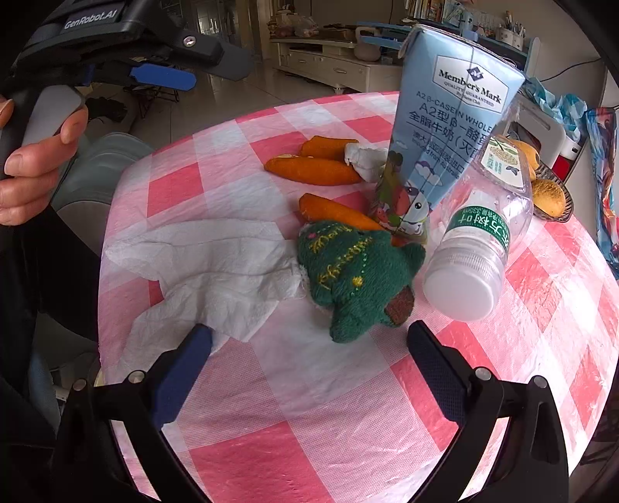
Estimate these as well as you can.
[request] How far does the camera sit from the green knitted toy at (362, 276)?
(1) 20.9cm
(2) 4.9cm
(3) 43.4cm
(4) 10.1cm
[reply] (4)
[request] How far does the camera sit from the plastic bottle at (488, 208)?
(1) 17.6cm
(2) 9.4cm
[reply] (2)
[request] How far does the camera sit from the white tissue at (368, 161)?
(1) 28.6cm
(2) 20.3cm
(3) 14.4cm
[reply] (3)
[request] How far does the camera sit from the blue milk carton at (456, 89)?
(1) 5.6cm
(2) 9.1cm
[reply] (1)
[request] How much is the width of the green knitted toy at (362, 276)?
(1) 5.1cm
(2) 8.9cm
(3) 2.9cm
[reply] (1)
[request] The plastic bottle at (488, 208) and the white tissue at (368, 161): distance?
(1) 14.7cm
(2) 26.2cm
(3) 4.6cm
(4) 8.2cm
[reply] (4)
